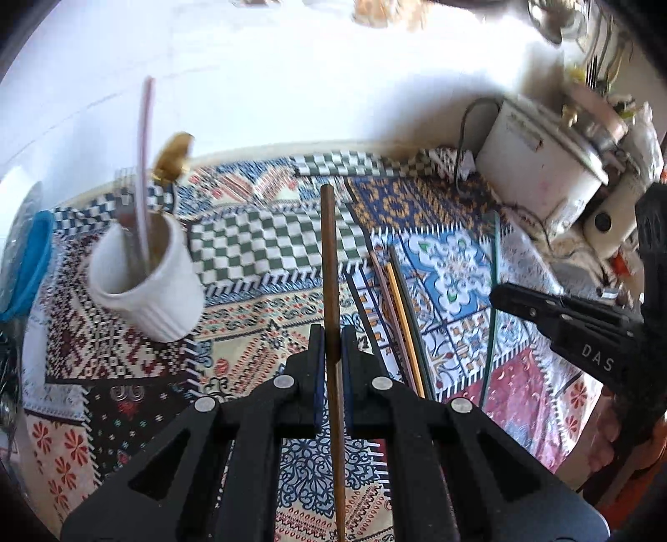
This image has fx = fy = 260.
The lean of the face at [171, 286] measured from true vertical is 3°.
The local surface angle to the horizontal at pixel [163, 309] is 87°.
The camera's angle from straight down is 35°.
